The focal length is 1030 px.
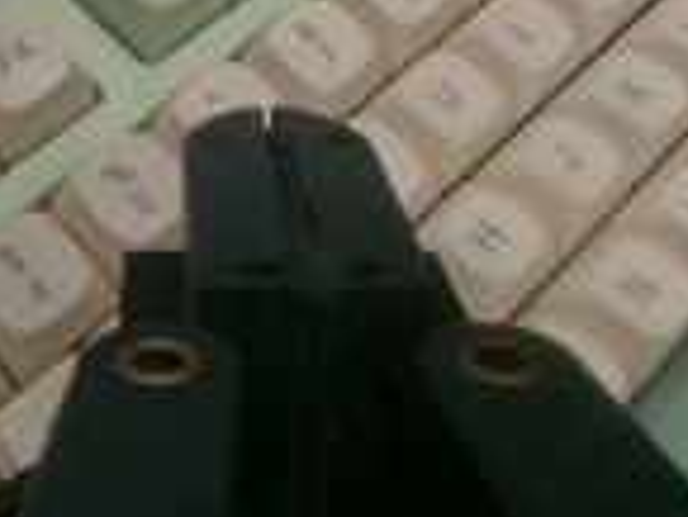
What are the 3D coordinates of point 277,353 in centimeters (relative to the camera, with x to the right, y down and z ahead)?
(-0.5, 0.7, 7.6)

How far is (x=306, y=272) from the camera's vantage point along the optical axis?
0.253 feet

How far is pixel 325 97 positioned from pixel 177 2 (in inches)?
1.06

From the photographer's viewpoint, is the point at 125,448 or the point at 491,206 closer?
the point at 125,448

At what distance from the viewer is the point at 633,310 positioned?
15.1 centimetres

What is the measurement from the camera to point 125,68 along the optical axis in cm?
15.7

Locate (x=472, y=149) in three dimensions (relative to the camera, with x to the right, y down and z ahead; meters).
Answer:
(0.019, -0.017, 0.160)

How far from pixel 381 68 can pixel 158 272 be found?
0.279ft

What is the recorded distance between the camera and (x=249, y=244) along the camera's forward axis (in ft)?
0.260

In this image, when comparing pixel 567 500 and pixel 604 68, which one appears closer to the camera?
pixel 567 500

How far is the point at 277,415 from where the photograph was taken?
7.8 centimetres

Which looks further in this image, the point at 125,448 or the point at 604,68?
the point at 604,68

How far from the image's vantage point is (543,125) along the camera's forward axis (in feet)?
0.536

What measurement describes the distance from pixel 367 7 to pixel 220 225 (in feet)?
0.298

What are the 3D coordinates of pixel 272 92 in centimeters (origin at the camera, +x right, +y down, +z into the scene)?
(-1.1, -2.5, 15.1)

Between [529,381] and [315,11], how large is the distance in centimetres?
10.1

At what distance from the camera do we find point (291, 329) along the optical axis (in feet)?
0.249

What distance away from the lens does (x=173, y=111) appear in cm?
14.6

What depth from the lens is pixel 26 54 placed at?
144mm

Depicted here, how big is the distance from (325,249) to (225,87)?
76 millimetres
